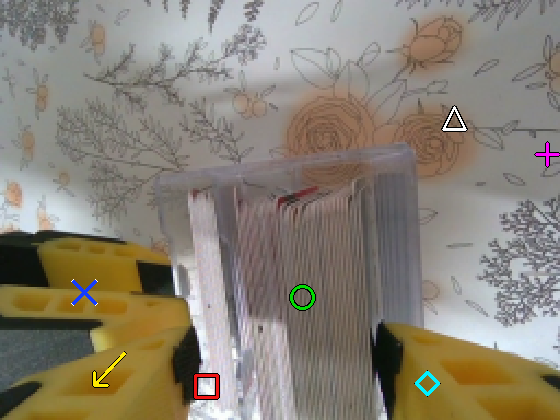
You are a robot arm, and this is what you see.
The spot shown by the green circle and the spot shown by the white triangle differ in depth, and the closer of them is the spot shown by the green circle.
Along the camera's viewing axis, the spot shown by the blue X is 119 mm out.
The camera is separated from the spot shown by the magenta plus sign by 124 mm.
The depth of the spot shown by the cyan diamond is 64 mm.
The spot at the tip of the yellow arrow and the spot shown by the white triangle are 144 mm apart.
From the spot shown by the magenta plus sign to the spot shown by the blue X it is 174 mm.
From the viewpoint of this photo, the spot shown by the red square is 200 mm away.
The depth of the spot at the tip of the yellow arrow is 69 mm.
